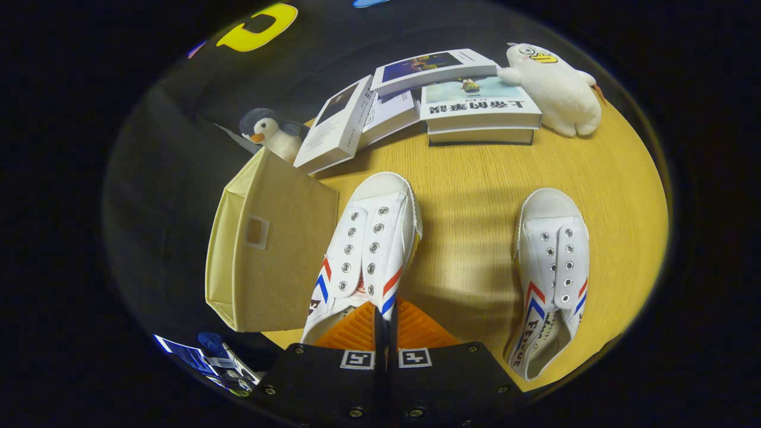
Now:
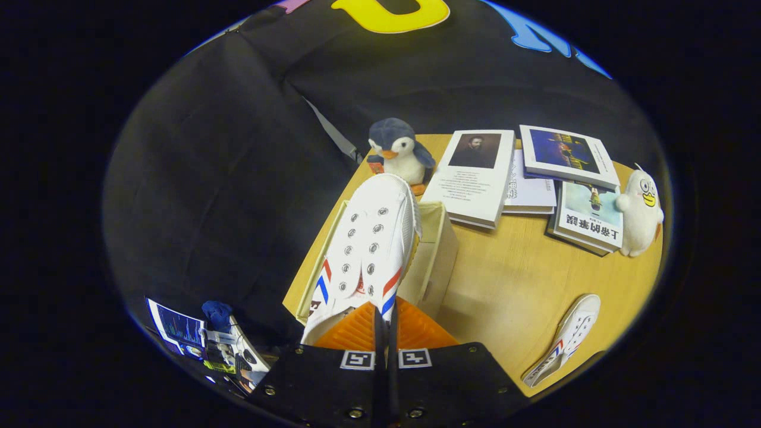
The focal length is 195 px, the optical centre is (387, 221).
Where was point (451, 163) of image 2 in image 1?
[317, 124]
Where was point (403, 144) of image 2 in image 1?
[262, 124]
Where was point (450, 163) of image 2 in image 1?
[317, 124]
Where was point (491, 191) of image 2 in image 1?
[339, 124]
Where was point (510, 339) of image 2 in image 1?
[441, 288]
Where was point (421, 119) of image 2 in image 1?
[306, 105]
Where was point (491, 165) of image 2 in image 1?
[344, 107]
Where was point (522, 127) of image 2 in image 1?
[378, 69]
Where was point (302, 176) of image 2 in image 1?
hidden
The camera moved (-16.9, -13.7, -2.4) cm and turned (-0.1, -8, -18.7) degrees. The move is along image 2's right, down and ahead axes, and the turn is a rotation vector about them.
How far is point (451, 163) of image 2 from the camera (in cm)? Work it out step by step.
In image 1: (317, 124)
Lens distortion: too large to triangulate
Depth by eye ≈ 42.1 cm
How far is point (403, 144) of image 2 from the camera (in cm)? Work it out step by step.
In image 1: (262, 124)
Lens distortion: too large to triangulate
Depth by eye ≈ 37.1 cm
